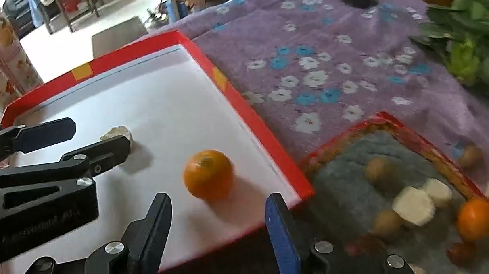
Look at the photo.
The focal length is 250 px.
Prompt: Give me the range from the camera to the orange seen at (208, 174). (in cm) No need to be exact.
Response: 15 cm

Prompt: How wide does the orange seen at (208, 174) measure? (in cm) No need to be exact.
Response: 3 cm

